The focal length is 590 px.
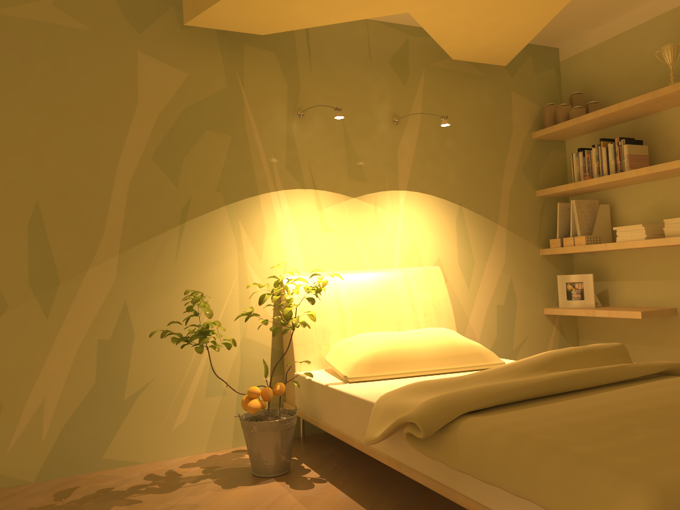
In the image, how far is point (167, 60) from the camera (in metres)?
3.04

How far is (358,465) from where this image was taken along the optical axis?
267 cm

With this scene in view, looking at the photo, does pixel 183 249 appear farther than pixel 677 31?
No

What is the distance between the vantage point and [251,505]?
2.27 metres

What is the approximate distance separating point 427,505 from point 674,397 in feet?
3.04

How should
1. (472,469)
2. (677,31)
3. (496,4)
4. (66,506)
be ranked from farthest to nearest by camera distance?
(677,31) → (496,4) → (66,506) → (472,469)

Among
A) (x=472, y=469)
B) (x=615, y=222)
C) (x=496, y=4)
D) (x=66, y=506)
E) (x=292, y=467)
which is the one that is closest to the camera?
(x=472, y=469)

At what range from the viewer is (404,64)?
3637 mm

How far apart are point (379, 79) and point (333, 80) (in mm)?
312

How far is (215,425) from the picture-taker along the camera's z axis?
3.03 m

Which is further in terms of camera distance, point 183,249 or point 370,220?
point 370,220

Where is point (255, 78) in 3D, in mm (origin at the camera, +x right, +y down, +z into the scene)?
(-461, -967, 3231)

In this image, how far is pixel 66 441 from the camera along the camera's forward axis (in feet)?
9.00

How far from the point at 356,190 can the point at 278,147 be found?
52 centimetres

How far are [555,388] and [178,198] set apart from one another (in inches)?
79.4

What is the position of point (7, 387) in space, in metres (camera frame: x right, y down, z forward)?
(-1.50, 0.60, 2.66)

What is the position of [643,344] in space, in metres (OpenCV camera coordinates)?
(1.88, 0.55, 3.64)

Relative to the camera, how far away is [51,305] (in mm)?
2751

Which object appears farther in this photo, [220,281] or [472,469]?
[220,281]

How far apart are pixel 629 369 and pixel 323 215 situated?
5.88 feet

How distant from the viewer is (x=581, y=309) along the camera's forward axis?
3735mm

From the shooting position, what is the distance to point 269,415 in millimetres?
2655

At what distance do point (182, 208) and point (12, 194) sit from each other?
0.76 meters
